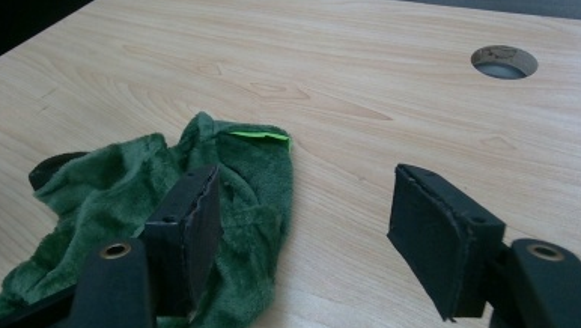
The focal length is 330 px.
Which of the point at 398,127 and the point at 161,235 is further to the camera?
the point at 398,127

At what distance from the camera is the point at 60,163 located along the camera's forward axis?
0.213 m

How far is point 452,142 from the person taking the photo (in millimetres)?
238

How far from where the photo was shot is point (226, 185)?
0.691 feet

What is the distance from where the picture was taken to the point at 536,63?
281mm

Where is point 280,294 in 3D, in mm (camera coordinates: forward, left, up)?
(182, 6, -73)

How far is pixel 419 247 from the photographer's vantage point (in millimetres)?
88

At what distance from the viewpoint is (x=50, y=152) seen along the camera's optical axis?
281 mm

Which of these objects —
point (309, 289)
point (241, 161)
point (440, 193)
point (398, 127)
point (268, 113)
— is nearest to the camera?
point (440, 193)

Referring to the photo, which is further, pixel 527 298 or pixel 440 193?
pixel 440 193

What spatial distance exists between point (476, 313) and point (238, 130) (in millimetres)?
182

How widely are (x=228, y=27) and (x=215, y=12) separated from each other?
0.156ft

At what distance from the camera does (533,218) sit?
0.194m

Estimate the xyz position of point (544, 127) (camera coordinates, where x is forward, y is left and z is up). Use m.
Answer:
(0.237, -0.179, 0.026)

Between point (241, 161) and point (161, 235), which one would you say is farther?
point (241, 161)

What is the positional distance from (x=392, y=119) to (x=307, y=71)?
3.84 inches

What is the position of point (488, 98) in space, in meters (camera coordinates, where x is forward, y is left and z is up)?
(0.261, -0.155, 0.051)

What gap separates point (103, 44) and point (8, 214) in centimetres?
24.6

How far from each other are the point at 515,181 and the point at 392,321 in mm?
123

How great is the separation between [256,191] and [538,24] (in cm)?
31.3

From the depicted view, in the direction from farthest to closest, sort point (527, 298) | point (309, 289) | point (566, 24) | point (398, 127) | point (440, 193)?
point (566, 24), point (398, 127), point (309, 289), point (440, 193), point (527, 298)

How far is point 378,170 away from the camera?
0.751 ft

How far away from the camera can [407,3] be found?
1.212 feet
